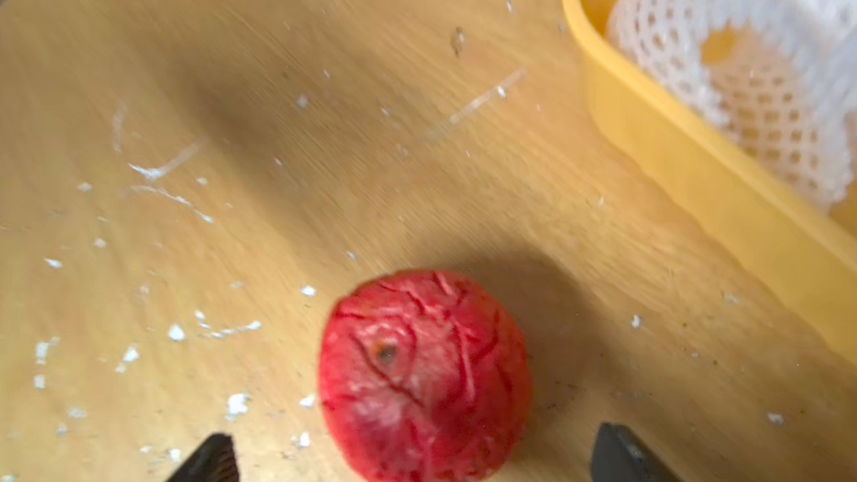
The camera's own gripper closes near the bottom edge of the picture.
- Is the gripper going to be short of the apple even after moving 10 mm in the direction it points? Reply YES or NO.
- YES
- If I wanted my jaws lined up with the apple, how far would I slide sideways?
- Best guess: 4 mm to the right.
